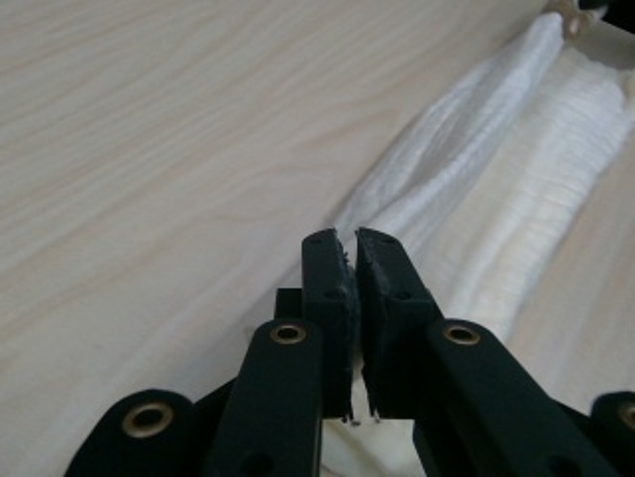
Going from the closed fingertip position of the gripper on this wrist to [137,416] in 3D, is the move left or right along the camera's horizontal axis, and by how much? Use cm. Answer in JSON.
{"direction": "left", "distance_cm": 3.2}

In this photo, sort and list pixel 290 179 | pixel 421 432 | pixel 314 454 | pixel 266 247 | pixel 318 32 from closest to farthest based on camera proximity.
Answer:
pixel 314 454 → pixel 421 432 → pixel 266 247 → pixel 290 179 → pixel 318 32

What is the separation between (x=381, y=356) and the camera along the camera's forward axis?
0.079m

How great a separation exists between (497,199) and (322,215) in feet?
0.291

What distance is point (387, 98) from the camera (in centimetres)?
25.1

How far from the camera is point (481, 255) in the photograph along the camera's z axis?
194mm

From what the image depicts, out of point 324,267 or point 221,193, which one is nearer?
point 324,267

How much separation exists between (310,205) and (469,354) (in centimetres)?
13.8

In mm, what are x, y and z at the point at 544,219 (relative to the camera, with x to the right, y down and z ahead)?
(110, -9, 211)

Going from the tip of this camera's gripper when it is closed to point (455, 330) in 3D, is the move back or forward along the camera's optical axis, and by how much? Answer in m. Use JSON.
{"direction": "back", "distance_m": 0.039}

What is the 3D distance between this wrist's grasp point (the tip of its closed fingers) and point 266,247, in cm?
7.6

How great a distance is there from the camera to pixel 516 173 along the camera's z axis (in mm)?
227

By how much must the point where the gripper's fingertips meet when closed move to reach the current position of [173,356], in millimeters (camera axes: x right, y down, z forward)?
(-59, 35, 40)

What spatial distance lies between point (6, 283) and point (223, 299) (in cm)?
8.2

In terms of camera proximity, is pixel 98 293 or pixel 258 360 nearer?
pixel 258 360

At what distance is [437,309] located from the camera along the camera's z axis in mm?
81

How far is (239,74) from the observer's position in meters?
0.247

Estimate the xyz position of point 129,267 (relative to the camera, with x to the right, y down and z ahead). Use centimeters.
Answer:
(-7.5, 1.2, 17.1)

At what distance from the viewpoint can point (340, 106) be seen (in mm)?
241

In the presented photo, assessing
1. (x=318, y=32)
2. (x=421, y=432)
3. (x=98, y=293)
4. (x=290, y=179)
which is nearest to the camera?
(x=421, y=432)

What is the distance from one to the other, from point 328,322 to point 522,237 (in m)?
0.156

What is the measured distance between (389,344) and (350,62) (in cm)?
22.7

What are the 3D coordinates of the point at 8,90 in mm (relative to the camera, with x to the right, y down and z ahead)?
(-161, -77, 220)

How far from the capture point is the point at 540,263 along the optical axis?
19.5 cm

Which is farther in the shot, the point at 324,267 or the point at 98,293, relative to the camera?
the point at 98,293

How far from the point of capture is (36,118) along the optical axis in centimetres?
21.1

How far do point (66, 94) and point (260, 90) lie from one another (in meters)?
0.102
